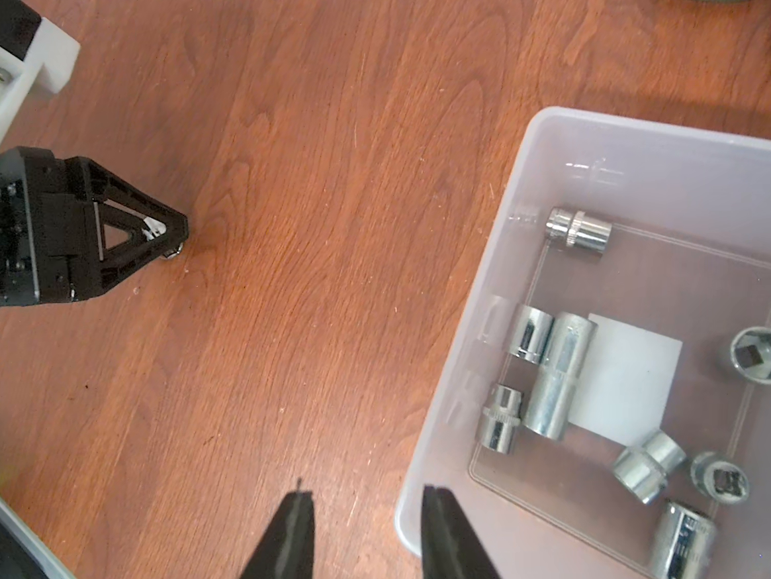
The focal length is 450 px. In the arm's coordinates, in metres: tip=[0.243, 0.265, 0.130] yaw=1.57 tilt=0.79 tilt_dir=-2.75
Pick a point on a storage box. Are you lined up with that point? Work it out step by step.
Storage box: pixel (533, 150)
Where the gripper would land if lowered straight down: (465, 453)
Error right in the picture ~ 0.038 m
Error up in the picture ~ 0.100 m
Picture right, in the arm's axes = (cos(yaw), sin(yaw)) = (cos(1.57), sin(1.57)) = (0.001, 1.000)
Picture up, in the arm's axes = (-sin(yaw), cos(yaw)) = (-1.000, 0.001)
Move = error right * picture right + error up * picture up = 0.038 * (0.001, 1.000) + 0.100 * (-1.000, 0.001) = (-0.100, 0.038) m
Target = tip + move = (0.243, 0.265) + (-0.100, 0.038) = (0.143, 0.303) m
Distance to move = sqrt((-0.100)**2 + 0.038**2) = 0.107 m
Lined up (within 0.02 m)? 0.107 >= 0.02, so no
